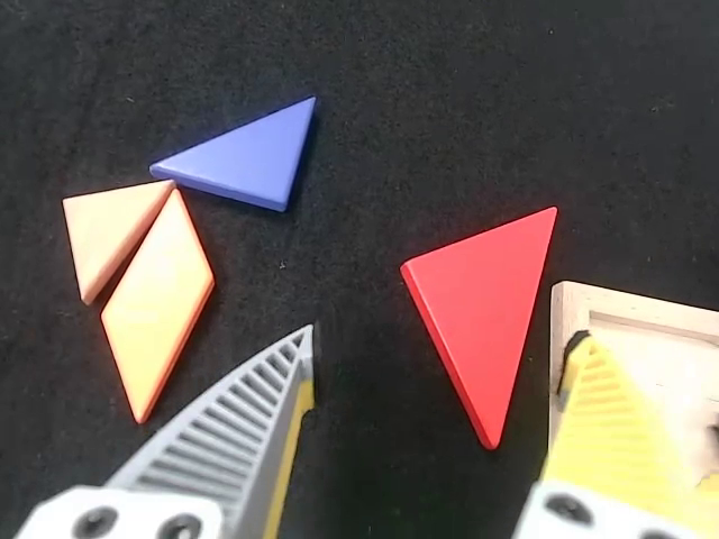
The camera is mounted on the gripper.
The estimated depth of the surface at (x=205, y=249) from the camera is 178 mm.
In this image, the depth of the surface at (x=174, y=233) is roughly 170 mm.
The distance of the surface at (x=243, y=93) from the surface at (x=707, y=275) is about 204 mm.
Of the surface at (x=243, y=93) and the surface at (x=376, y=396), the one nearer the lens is the surface at (x=376, y=396).
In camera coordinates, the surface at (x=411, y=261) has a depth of 180 mm.
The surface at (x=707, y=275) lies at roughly 212 mm from the camera.
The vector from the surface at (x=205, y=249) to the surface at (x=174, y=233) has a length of 12 mm.
